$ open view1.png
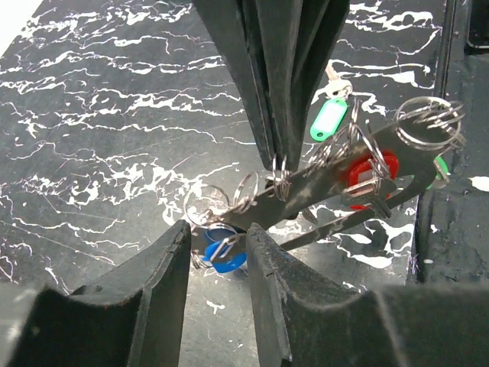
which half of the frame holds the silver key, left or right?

Right

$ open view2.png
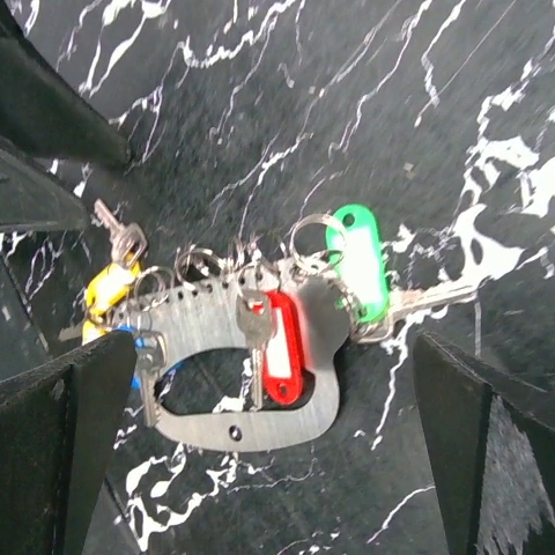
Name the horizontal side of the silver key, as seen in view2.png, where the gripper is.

Right

